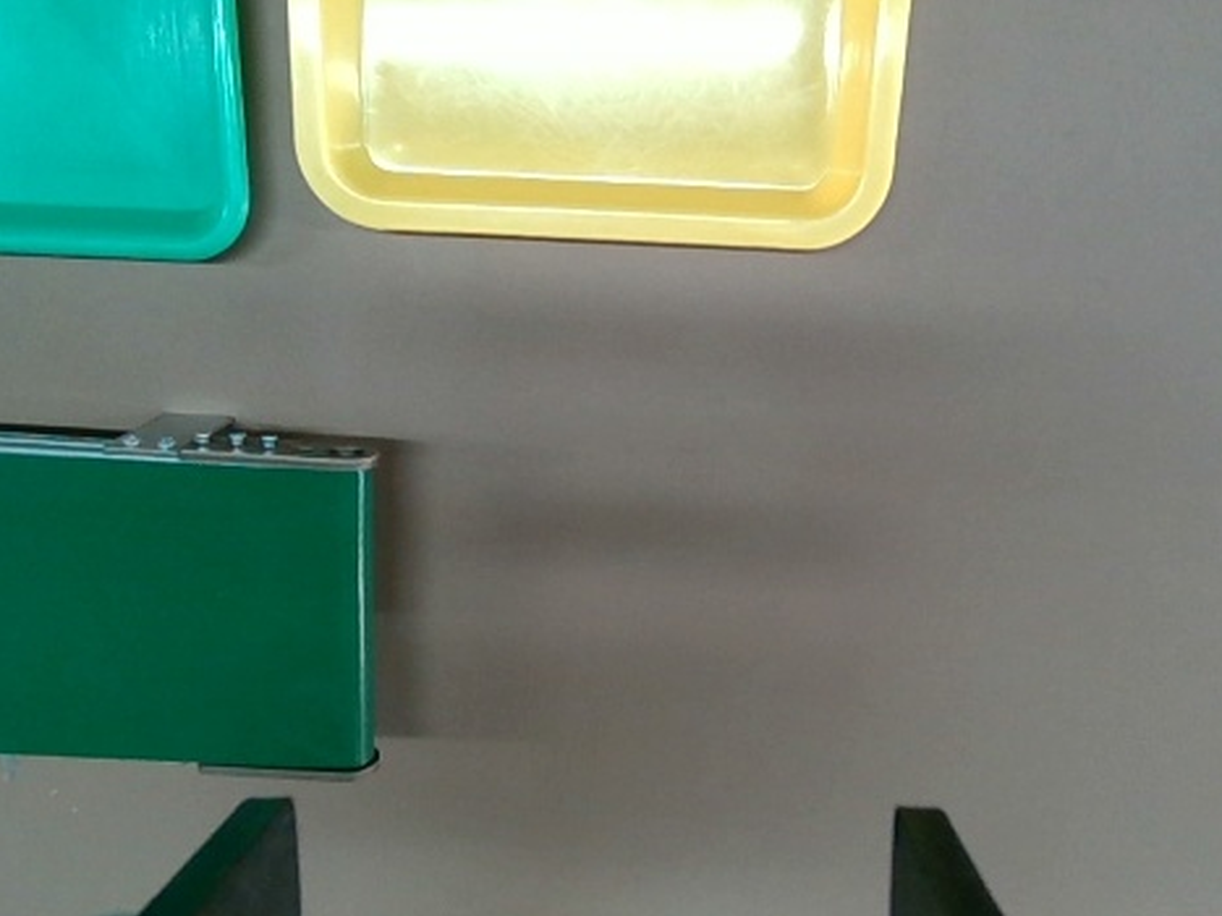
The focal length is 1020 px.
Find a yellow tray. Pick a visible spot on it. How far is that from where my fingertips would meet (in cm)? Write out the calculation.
Where the fingertips would meet: at (604, 831), depth ≈ 16.4 cm
Yellow tray: at (569, 32), depth ≈ 45.8 cm
Forward = object depth − fingertip depth = 45.8 − 16.4 = 29.4 cm
Right of the fingertips ≈ -3.5 cm
Down from the fingertips ≈ -25.5 cm
Straight-line distance = √(forward² + right² + down²) = √(29.4² + (-3.5)² + (-25.5)²) = 39.1 cm
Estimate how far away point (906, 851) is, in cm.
13.9
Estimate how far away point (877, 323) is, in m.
0.499
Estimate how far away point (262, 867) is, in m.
0.137
